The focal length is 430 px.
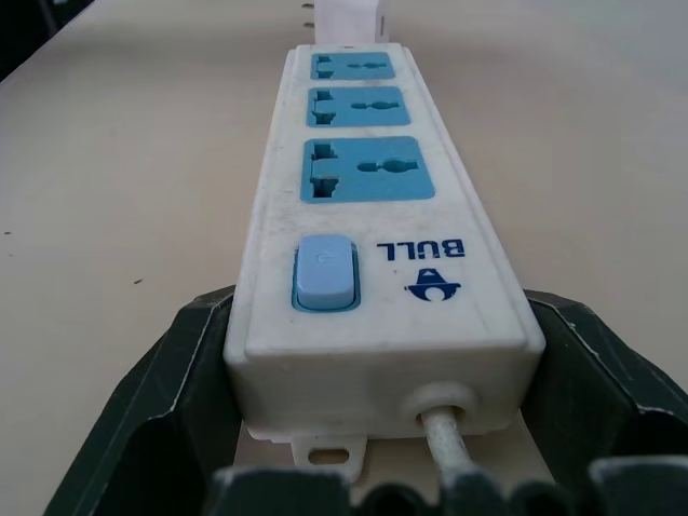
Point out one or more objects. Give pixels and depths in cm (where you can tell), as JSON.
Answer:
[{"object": "charger", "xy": [348, 18]}, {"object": "strip", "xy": [366, 214], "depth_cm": 9.6}]

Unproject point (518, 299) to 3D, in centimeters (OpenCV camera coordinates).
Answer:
(3.1, 0.7, 7.6)

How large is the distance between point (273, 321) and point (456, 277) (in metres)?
0.034

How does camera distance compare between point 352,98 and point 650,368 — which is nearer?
point 650,368

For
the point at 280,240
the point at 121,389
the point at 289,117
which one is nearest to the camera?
the point at 121,389

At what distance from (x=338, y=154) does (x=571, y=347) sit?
0.075 metres

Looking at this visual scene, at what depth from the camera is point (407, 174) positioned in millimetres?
109

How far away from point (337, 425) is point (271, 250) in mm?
37

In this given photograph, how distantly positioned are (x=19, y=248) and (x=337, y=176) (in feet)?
0.374

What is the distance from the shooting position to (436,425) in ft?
0.247

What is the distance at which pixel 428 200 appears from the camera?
0.099 metres

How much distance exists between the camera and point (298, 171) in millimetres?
112

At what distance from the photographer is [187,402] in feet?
0.192

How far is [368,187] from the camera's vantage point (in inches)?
4.11

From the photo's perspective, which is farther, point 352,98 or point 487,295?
point 352,98

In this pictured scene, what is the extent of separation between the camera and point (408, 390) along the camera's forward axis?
75mm

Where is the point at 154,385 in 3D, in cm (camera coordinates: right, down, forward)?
(-2.7, 1.8, 6.0)

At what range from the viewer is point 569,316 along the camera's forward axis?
0.072 m
